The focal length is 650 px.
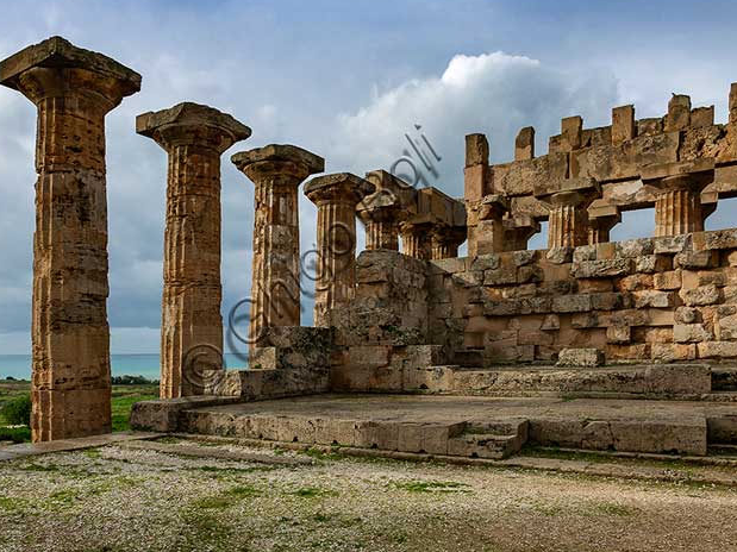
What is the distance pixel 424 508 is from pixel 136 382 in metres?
52.8

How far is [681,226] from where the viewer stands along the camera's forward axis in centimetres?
1856

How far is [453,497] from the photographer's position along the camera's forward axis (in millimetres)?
4449

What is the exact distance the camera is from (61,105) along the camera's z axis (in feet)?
31.8

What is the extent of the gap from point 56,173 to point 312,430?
6.17 m

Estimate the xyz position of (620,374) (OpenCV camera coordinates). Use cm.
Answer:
(339, 132, 920)

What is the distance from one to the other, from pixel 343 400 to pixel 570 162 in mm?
16891

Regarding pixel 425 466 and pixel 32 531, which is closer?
pixel 32 531

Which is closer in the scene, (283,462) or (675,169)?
(283,462)

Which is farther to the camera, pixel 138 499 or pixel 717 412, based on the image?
pixel 717 412

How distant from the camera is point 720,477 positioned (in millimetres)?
5011

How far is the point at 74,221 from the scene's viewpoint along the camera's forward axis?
983 centimetres

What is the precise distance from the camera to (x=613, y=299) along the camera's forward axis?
40.5 feet

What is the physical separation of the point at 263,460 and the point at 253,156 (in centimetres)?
1058

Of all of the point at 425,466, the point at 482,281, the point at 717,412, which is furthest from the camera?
the point at 482,281

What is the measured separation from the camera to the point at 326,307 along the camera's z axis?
1755cm

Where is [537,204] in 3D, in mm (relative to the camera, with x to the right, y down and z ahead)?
(6227, -2703, 24782)

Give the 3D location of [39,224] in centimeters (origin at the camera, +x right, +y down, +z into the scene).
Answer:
(-523, -82, 987)

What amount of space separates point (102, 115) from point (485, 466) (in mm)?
8227

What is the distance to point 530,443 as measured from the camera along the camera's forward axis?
6298 millimetres

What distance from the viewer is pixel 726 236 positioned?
453 inches

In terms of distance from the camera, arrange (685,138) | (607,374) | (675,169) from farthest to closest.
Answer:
(685,138) > (675,169) > (607,374)

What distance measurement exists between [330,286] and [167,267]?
5094 millimetres
